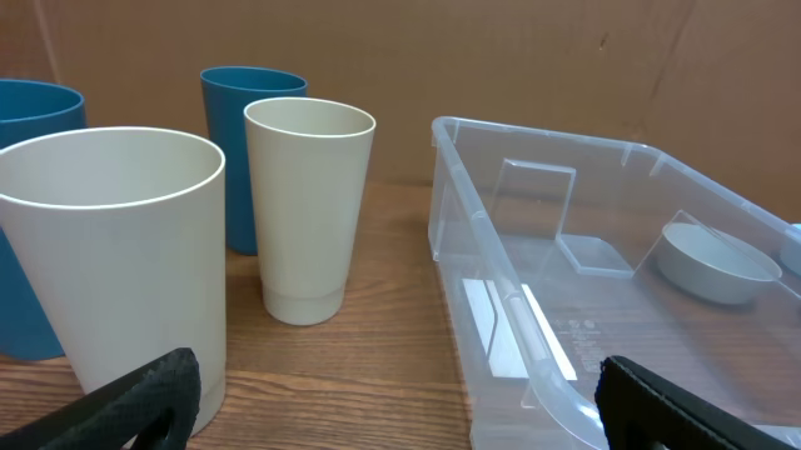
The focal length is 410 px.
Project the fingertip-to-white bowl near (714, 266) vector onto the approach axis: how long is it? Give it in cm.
Roughly 26.1 centimetres
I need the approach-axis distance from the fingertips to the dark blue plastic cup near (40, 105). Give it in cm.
Roughly 20.0 centimetres
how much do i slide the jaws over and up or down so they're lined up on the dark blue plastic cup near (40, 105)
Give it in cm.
Left 23.7 centimetres, up 2.7 centimetres
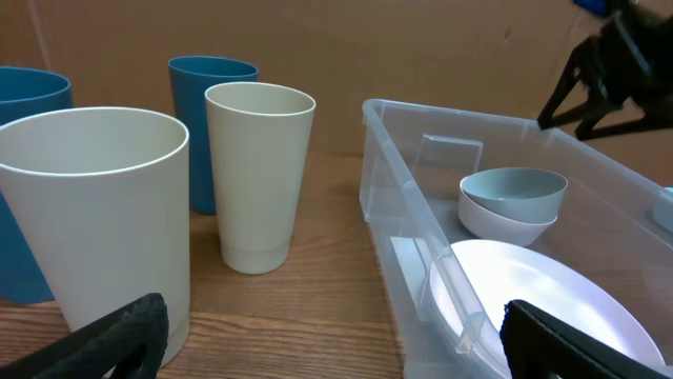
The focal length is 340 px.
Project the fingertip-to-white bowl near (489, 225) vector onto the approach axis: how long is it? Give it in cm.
Roughly 27.6 centimetres
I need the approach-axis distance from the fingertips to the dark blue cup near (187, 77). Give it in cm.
Roughly 25.8 centimetres
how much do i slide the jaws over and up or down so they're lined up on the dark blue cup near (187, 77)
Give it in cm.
Left 13.9 centimetres, up 2.8 centimetres
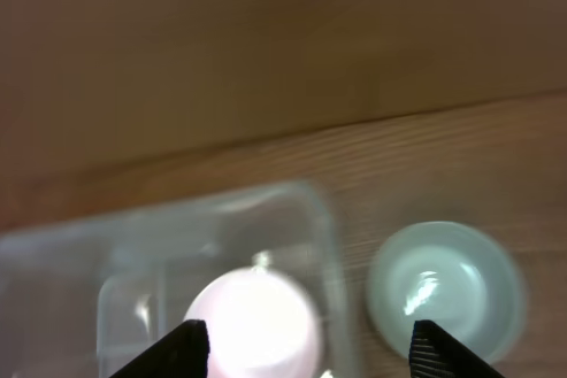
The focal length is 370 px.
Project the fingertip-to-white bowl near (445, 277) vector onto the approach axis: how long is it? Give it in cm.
Roughly 22.0 centimetres
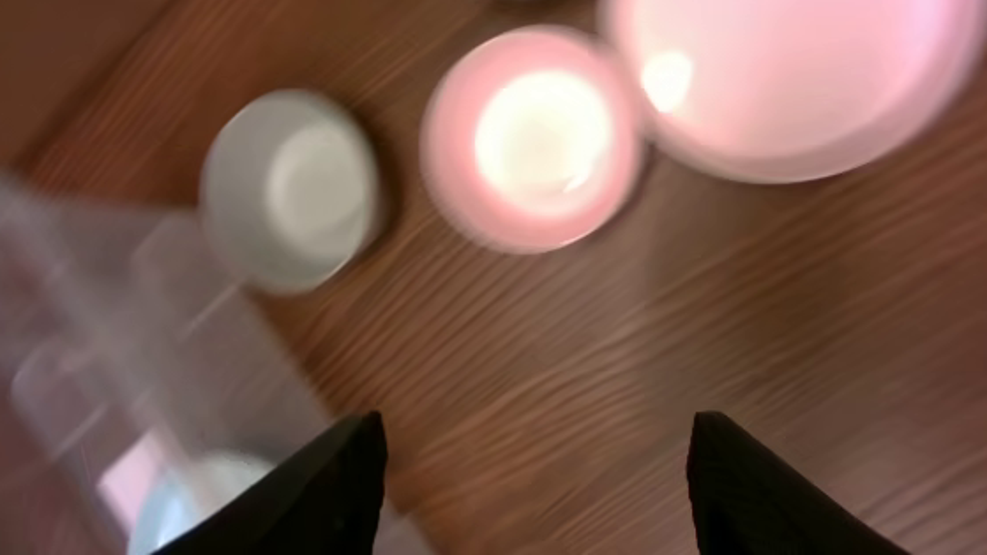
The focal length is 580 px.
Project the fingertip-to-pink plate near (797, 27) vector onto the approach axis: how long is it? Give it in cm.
Roughly 26.4 centimetres
